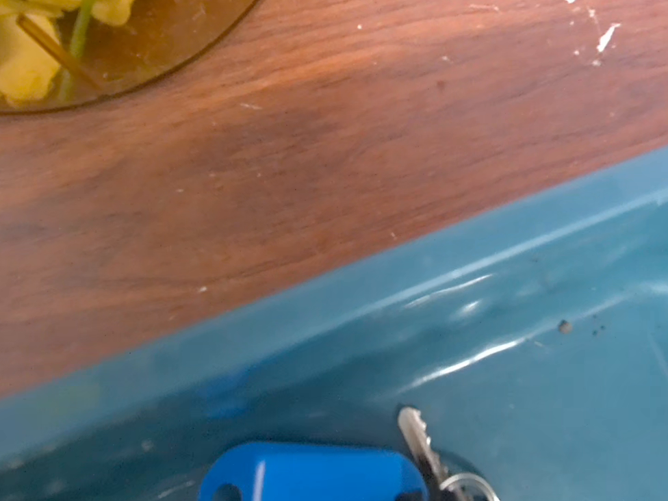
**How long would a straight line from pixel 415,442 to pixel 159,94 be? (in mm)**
Around 103 millimeters

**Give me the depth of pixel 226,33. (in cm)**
Around 12.9 centimeters

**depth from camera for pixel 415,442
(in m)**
Around 0.104 meters

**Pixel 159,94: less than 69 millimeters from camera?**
No

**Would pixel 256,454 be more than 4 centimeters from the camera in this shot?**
Yes

